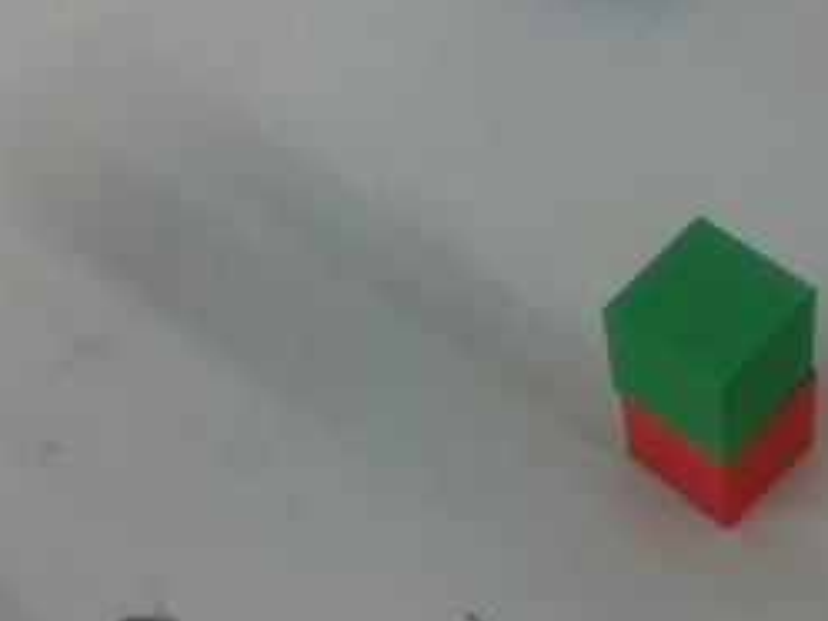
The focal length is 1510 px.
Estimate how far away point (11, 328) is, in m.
0.62
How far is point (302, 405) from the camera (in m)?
0.59
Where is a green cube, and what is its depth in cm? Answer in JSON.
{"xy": [709, 318], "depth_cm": 47.5}
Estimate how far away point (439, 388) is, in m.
0.59
